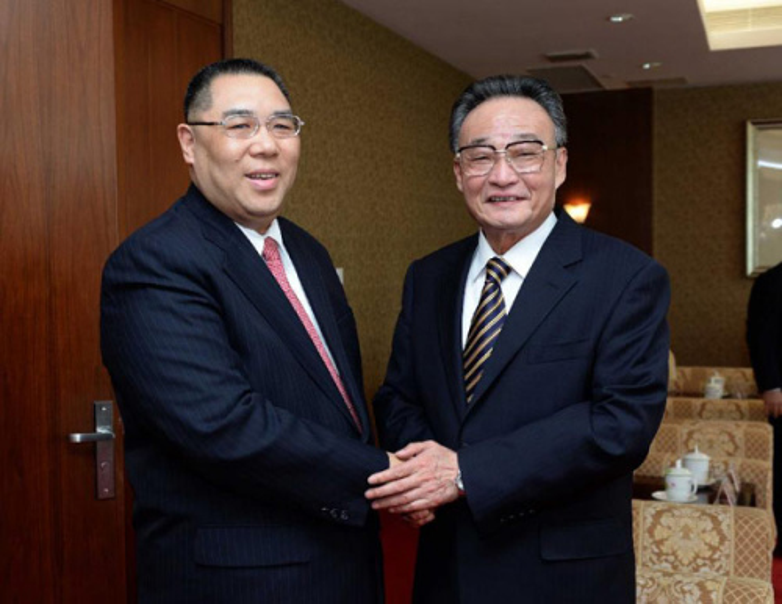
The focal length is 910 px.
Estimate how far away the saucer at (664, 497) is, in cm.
344.1
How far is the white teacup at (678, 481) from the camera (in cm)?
338.7
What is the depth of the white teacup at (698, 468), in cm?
363.9
